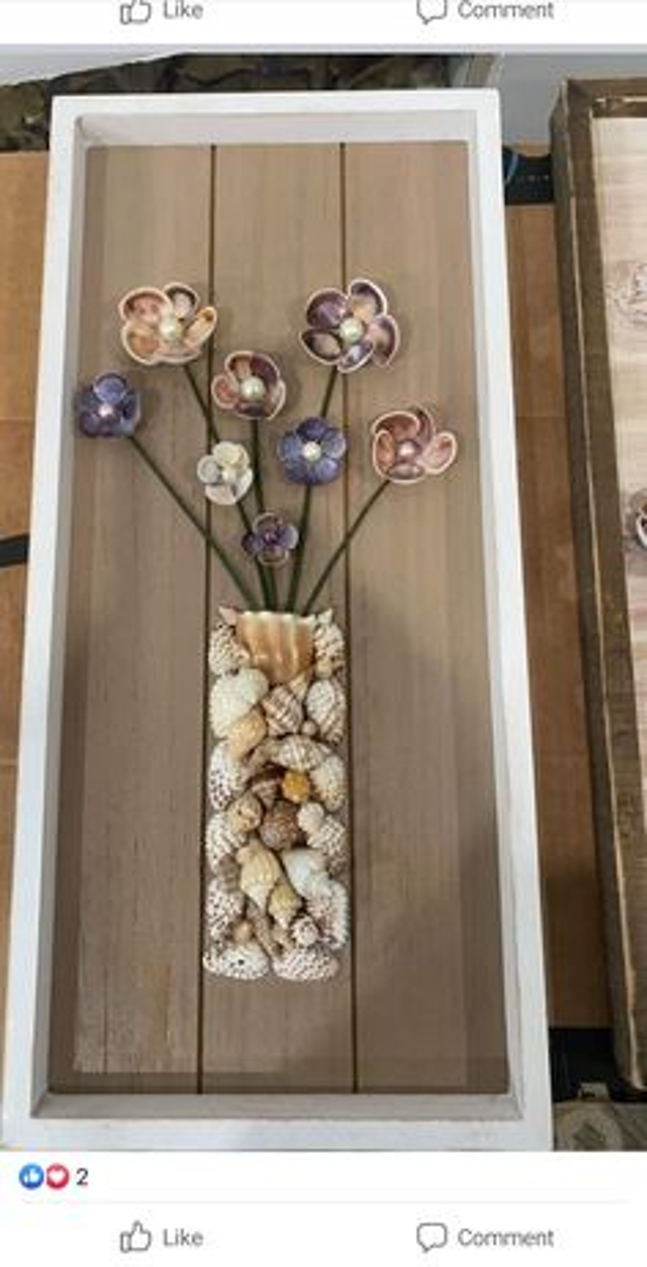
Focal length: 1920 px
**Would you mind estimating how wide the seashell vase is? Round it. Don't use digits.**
Seven centimetres

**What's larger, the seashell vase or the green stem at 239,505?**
The seashell vase

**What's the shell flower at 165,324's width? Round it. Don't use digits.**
Five centimetres

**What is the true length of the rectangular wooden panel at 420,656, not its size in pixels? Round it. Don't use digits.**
Forty-nine centimetres

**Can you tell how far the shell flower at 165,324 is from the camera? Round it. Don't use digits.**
One hundred four centimetres

